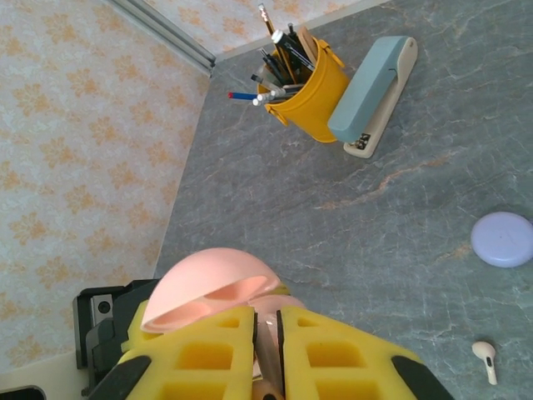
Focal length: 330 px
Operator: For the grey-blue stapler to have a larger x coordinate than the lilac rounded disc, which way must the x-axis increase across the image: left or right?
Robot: left
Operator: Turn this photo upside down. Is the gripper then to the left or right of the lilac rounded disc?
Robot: right
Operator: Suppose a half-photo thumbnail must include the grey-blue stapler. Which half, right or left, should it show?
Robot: right
